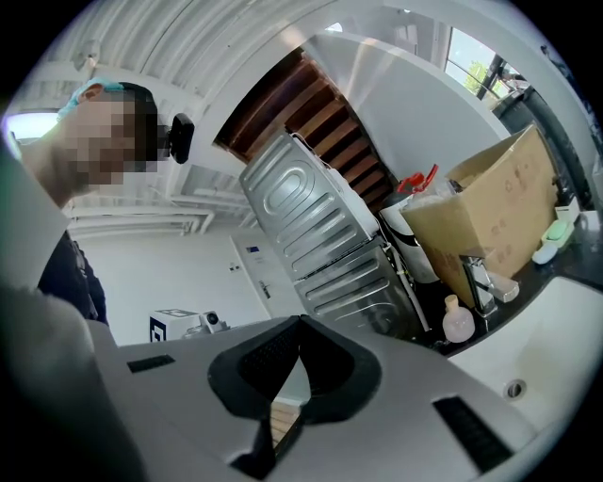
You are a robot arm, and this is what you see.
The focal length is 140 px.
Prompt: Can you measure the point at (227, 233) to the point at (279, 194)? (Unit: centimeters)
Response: 200.6 cm.

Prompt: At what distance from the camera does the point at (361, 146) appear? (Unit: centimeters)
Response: 146.4 cm.

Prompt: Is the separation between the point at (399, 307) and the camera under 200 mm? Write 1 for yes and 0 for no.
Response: 0

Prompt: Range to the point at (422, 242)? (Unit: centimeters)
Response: 59.2 cm.

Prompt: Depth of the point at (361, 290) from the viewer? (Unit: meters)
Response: 0.602 m.

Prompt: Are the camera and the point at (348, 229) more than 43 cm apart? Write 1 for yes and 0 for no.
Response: 1

